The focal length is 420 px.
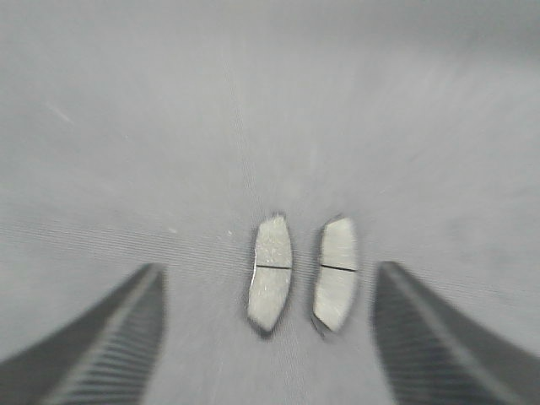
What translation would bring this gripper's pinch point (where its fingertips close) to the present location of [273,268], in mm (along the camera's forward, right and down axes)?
(257, 5, 41)

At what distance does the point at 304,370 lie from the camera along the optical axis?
35.5cm

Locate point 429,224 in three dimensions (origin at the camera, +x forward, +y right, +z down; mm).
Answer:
(407, 156, 34)

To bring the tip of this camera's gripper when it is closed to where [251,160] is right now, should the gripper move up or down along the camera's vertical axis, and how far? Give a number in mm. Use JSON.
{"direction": "up", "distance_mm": 60}

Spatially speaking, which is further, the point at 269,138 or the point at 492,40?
the point at 492,40

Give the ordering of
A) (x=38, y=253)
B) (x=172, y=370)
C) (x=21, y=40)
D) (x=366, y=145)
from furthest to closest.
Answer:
(x=21, y=40) > (x=366, y=145) > (x=38, y=253) > (x=172, y=370)

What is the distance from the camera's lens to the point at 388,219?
409 millimetres

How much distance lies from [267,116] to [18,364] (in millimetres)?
387

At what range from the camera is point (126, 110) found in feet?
1.485

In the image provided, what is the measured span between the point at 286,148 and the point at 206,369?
225mm

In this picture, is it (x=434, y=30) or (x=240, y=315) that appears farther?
(x=434, y=30)

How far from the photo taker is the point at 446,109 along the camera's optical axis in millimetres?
460

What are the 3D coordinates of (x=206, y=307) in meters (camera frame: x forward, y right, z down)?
(0.374, -0.055, 0.105)

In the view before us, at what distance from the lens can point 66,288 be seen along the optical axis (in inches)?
14.91

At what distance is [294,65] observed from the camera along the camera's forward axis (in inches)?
18.94

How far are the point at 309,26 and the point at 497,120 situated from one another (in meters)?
0.238

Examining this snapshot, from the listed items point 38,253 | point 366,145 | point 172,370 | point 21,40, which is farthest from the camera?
point 21,40

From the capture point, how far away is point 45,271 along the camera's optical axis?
384 millimetres

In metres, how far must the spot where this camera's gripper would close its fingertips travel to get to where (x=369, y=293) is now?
0.217

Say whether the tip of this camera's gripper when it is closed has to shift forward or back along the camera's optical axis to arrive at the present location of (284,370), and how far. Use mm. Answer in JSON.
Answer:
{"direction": "forward", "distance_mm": 234}

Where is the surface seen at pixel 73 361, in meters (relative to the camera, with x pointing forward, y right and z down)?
(0.072, -0.033, 0.029)

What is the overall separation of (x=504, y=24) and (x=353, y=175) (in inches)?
11.20

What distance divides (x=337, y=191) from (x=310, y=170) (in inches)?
1.41

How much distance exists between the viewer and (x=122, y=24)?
19.66 inches

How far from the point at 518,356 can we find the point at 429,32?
1.502 feet

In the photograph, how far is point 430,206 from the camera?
1.361 feet

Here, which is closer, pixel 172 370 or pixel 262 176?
pixel 172 370
